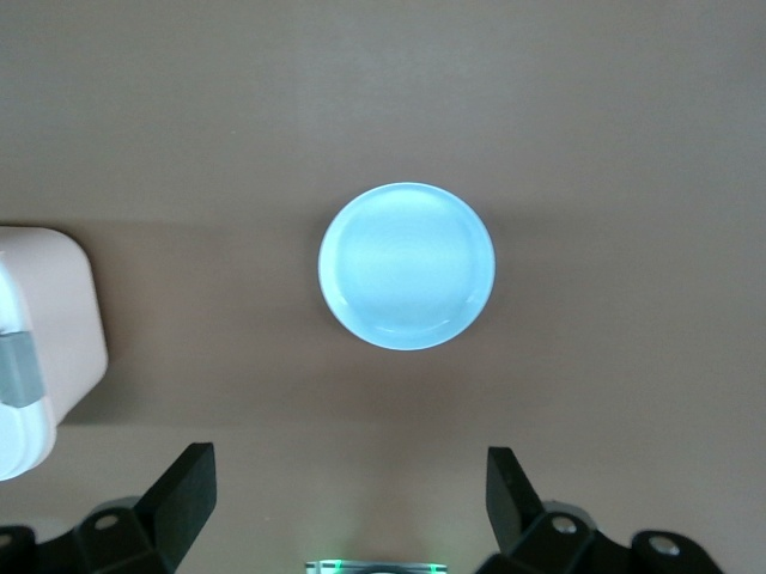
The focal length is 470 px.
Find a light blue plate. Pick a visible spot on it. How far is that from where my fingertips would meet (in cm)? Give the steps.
Where the fingertips would meet: at (355, 457), depth ≈ 16.4 cm
Light blue plate: at (405, 254), depth ≈ 50.1 cm
Ahead = object depth − fingertip depth = 50.1 − 16.4 = 33.7 cm
Right of the fingertips ≈ 3.1 cm
Down from the fingertips ≈ -9.7 cm
Straight-line distance = √(ahead² + right² + down²) = √(33.7² + 3.1² + (-9.7)²) = 35.2 cm
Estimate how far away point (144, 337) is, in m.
0.545
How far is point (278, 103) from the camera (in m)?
0.462
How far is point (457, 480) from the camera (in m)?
0.594
